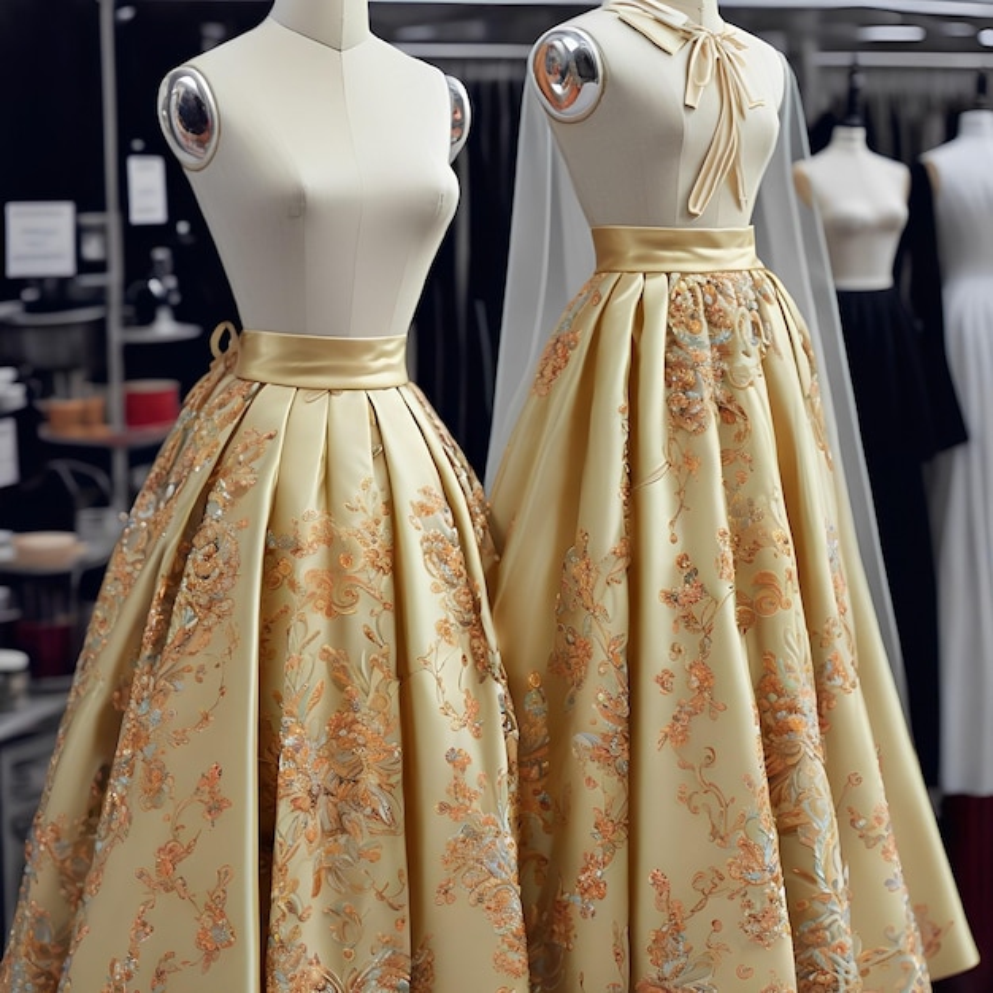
- nearer item, the chrome shoulder cap at column 189, row 116 vs the white price tag at column 146, row 189: The chrome shoulder cap.
- direct distance the white price tag at column 146, row 189–the chrome shoulder cap at column 189, row 116: 0.76 metres.
- larger camera distance the spot at column 321, row 831 or the spot at column 963, row 481: The spot at column 963, row 481.
- depth reading for the spot at column 563, row 716: 2.99 metres.
- distance from camera to the spot at column 416, row 251: 2.95 metres.
- estimated 3D distance, the spot at column 321, row 831 to the spot at column 563, row 716: 0.39 metres.
- spatial distance the spot at column 416, row 251 to the spot at column 963, row 481: 1.39 metres.
